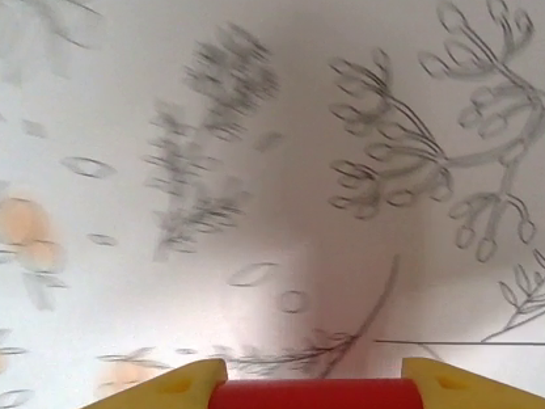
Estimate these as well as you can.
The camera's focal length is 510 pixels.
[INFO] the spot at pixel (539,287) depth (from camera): 4.3 inches
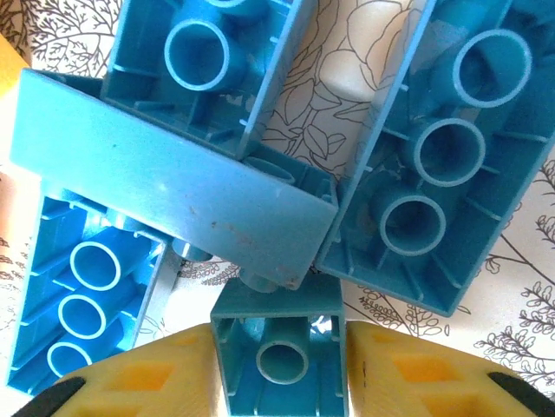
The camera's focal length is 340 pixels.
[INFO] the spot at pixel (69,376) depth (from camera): 2.5 inches
